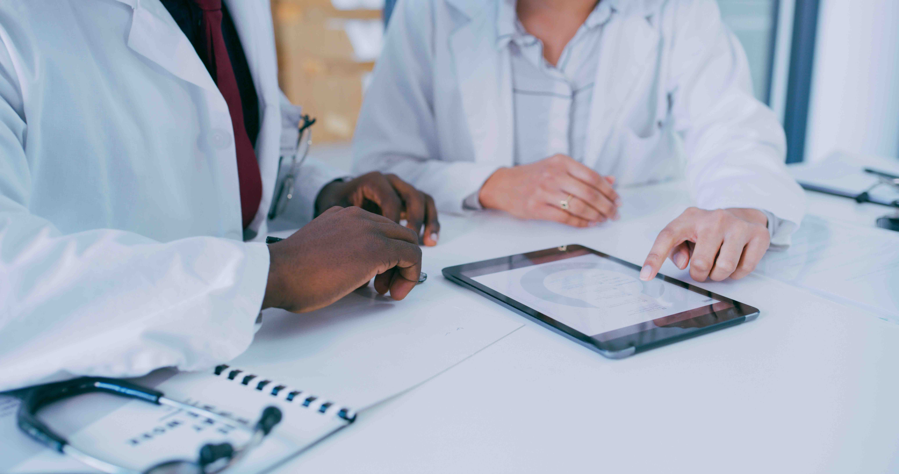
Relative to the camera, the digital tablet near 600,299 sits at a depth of 59.8 cm.
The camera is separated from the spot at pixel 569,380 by 49.7 cm.
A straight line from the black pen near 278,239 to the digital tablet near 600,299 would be 26.4 cm long.
